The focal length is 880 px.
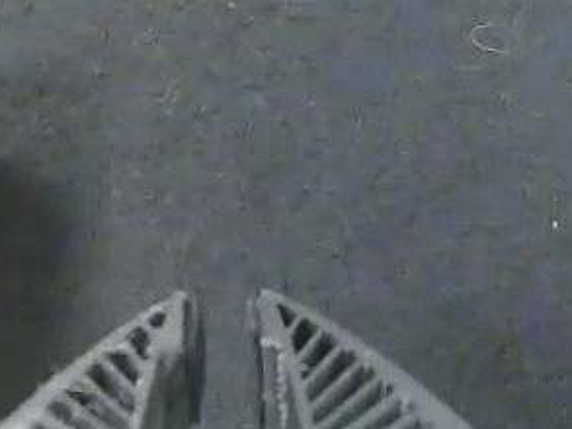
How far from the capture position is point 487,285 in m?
0.205

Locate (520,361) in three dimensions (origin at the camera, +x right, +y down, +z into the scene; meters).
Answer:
(0.052, 0.033, 0.196)

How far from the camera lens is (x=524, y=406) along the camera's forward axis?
191mm

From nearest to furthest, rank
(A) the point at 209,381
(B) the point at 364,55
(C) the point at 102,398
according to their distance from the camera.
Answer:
(C) the point at 102,398
(A) the point at 209,381
(B) the point at 364,55

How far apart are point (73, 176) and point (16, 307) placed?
0.037 metres

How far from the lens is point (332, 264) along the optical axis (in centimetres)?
20.8

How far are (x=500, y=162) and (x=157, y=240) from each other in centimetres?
8.8

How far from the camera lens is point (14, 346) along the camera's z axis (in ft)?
0.652

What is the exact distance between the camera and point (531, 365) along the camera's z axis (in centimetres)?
19.6

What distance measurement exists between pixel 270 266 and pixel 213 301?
1.6cm

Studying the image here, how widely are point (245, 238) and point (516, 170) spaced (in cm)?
7.0

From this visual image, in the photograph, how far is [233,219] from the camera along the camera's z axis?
0.215 metres

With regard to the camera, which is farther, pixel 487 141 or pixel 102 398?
pixel 487 141

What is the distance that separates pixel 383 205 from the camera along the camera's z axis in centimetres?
21.6

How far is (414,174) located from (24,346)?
101mm

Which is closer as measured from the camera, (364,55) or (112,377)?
(112,377)

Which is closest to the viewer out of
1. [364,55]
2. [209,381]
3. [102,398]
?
[102,398]

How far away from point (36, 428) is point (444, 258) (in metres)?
0.126

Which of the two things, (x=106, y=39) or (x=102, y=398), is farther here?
(x=106, y=39)

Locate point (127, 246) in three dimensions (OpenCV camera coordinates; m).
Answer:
(-0.038, 0.008, 0.211)

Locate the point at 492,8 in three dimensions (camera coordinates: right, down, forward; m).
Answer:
(0.058, -0.058, 0.248)

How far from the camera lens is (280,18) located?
0.811 feet

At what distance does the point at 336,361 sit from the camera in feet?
0.379
